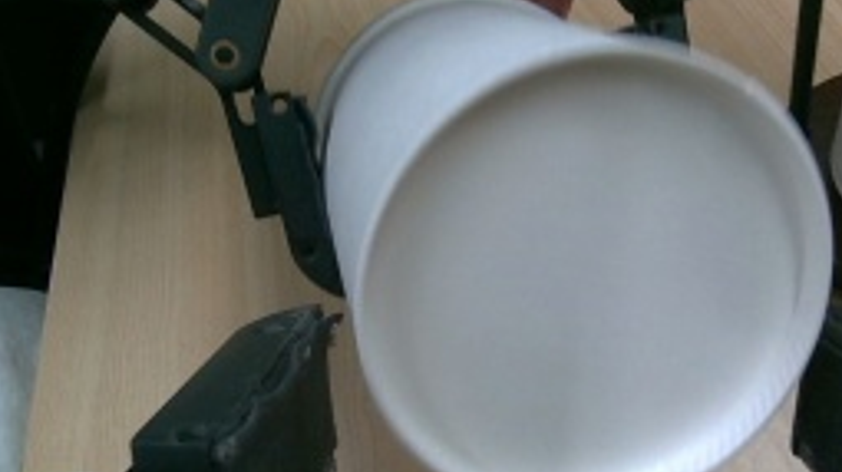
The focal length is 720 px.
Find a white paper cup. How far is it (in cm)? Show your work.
Pixel: (579, 216)
Endpoints: (349, 290), (820, 189)
Span in the image = √((820 - 349)² + (290 - 189)²) = 482 px
True span ≈ 5.5 cm
Distance from the camera = focal length · true span / span in the image = 720 · 5.5 / 482 = 8.2 cm
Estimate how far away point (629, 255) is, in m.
0.085
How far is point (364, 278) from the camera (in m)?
0.078
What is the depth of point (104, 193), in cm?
30.8
